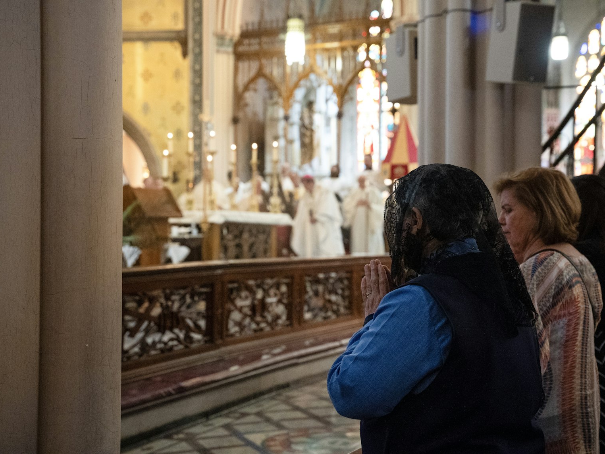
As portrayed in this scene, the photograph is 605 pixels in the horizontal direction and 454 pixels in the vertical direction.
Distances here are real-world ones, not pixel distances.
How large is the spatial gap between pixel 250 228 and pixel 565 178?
6.72m

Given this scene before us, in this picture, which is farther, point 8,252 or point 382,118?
point 382,118

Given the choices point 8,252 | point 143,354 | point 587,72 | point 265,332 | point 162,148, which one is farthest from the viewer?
point 587,72

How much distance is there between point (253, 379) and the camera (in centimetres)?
473

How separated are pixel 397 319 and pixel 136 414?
9.44ft

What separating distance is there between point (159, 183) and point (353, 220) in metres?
3.39

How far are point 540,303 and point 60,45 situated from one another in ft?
5.22

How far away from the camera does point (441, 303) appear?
1.28m

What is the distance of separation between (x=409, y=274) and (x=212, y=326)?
11.8 feet

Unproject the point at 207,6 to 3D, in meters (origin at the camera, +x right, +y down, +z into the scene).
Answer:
(-1.81, -4.21, 12.94)

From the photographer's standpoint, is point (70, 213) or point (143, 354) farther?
point (143, 354)

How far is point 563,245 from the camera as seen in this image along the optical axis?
7.01 ft

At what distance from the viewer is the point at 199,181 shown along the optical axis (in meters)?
12.1

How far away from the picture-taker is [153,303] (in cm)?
438

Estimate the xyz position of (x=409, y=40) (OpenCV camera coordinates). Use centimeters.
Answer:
(78, -136, 496)

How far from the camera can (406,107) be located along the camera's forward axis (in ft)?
39.6

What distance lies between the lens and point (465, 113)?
4.40 m

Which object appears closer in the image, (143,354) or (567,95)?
(143,354)

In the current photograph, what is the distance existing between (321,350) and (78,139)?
12.5ft

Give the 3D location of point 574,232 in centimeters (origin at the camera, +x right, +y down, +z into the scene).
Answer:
(86, 2, 215)

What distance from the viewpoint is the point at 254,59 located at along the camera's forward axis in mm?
13443

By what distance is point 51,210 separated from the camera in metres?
1.90

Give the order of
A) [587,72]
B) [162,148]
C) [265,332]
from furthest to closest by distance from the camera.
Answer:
[587,72]
[162,148]
[265,332]
